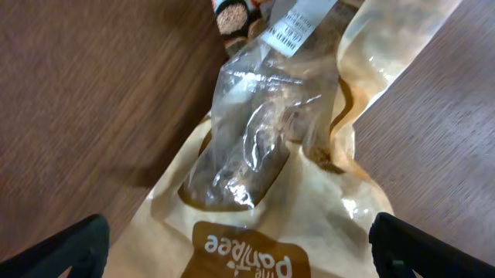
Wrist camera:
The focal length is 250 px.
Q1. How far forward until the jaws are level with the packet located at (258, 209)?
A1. Roughly 1.2 in ahead of the tips.

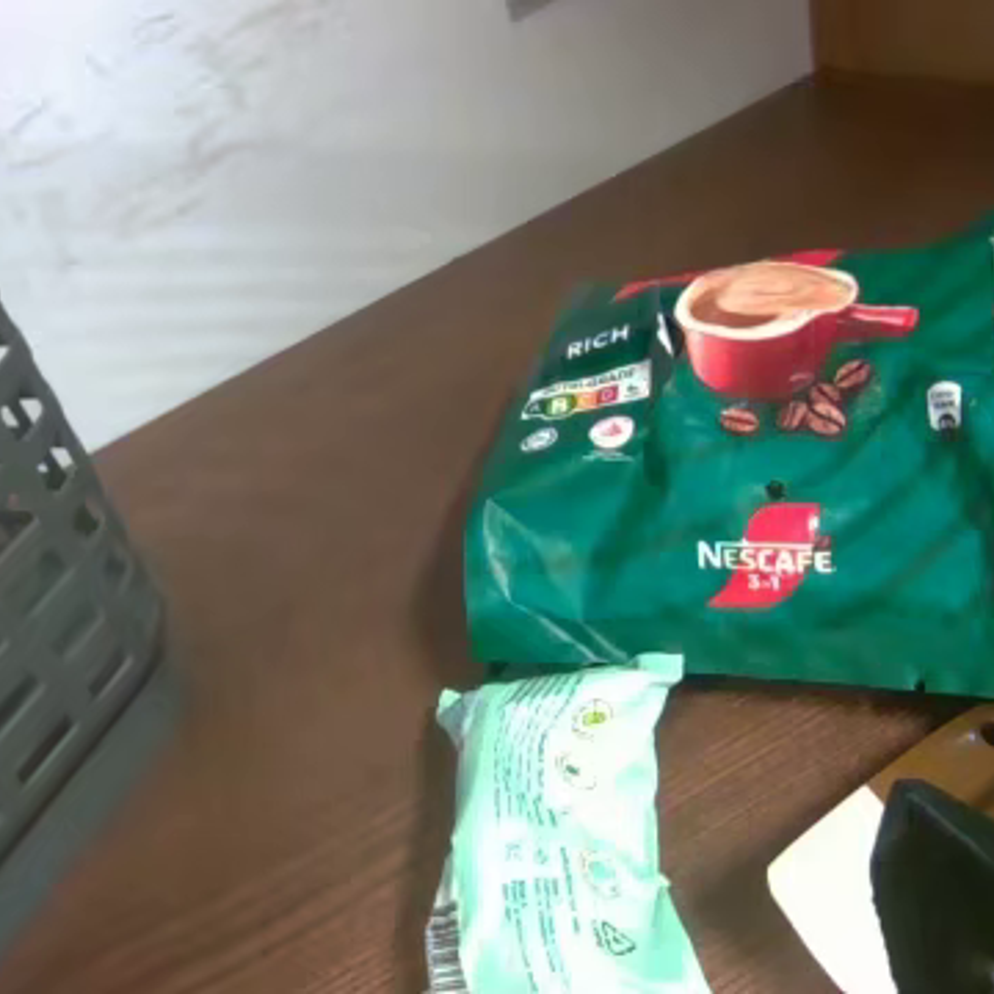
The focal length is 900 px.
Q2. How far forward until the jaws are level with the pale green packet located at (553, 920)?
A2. Roughly 3.1 in ahead of the tips.

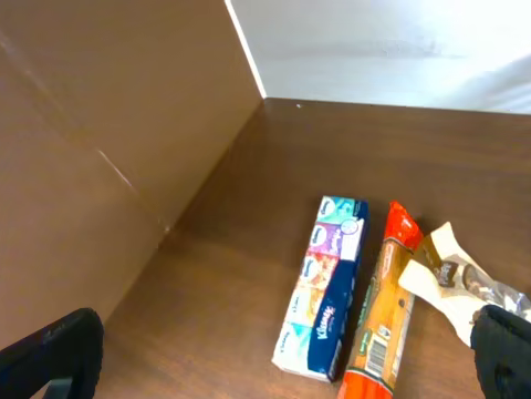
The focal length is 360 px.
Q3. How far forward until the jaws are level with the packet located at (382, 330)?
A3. Roughly 10.0 in ahead of the tips.

